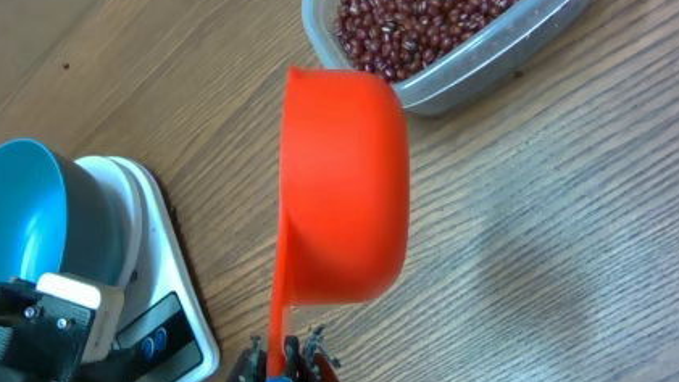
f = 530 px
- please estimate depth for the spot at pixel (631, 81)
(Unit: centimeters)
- About 28.6 cm.
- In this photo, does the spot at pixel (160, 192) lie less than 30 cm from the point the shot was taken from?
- No
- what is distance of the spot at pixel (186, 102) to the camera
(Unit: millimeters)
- 444 mm, roughly.
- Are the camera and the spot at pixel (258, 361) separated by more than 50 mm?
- Yes
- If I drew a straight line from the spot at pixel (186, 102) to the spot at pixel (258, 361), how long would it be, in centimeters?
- Roughly 39.4 cm.
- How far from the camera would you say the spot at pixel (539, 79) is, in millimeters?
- Depth: 308 mm.
